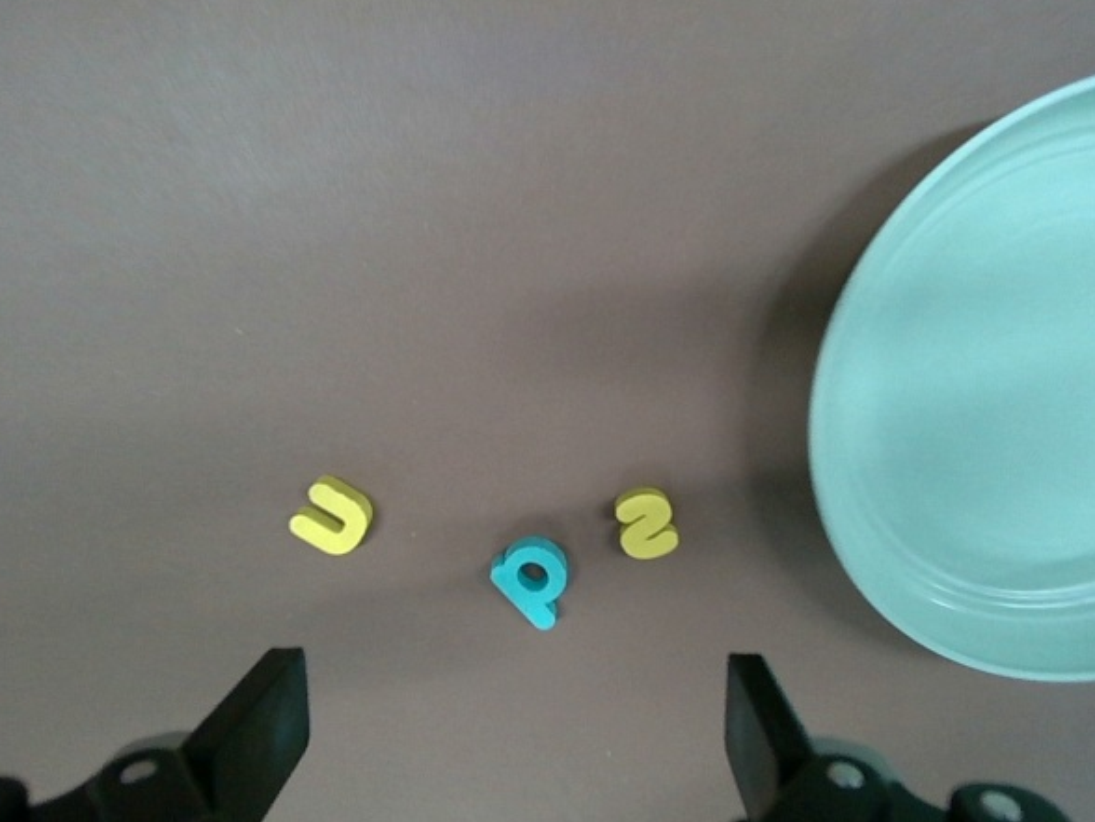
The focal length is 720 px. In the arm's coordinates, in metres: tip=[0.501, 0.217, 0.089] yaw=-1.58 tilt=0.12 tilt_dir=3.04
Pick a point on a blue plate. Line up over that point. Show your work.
Blue plate: at (986, 409)
Spot straight below the gripper: (540, 508)
Gap right in the image: about 0.155 m
Gap up in the image: about 0.036 m
Image right, in the arm's axes = (cos(yaw), sin(yaw)) = (cos(-1.58), sin(-1.58)) = (-0.009, -1.000)
Image up, in the arm's axes = (-sin(yaw), cos(yaw)) = (1.000, -0.009)
Move = gap right * image right + gap up * image up = 0.155 * (-0.009, -1.000) + 0.036 * (1.000, -0.009) = (0.035, -0.155) m
Target = tip + move = (0.501, 0.217) + (0.035, -0.155) = (0.536, 0.062) m
Length of the move = sqrt(0.035^2 + (-0.155)^2) = 0.159 m
Already lined up (within 0.02 m)? 0.159 >= 0.02, so no
